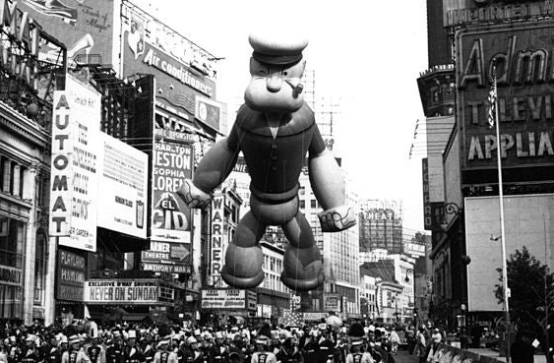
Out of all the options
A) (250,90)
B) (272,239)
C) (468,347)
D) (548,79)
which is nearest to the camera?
(250,90)

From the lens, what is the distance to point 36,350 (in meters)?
26.1

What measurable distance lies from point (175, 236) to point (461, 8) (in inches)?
1106

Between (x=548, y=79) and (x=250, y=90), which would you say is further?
(x=548, y=79)

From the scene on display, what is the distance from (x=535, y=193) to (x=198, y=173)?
169 ft

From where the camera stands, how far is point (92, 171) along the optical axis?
62.0m

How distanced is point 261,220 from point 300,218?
1.34 metres

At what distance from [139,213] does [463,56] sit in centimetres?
2633

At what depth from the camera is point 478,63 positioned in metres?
68.8

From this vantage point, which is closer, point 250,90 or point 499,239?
point 250,90

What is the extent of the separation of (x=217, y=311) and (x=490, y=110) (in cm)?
2972

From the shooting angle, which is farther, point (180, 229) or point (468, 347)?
point (180, 229)

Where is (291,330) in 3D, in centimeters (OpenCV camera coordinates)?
(54, 562, 3704)

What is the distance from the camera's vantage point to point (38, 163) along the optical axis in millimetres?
56929

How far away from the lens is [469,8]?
71.1m

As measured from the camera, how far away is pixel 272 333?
2757 cm

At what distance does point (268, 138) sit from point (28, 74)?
4087 centimetres

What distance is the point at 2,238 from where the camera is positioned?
51.1 meters

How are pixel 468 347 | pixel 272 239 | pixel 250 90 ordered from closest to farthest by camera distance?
pixel 250 90 → pixel 272 239 → pixel 468 347

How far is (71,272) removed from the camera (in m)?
62.8

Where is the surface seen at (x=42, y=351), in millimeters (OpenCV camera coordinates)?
(-6525, 4755, 26675)

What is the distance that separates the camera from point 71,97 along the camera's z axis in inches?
2296

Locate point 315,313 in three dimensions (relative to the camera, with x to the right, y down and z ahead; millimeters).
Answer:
(2442, 8532, 63457)
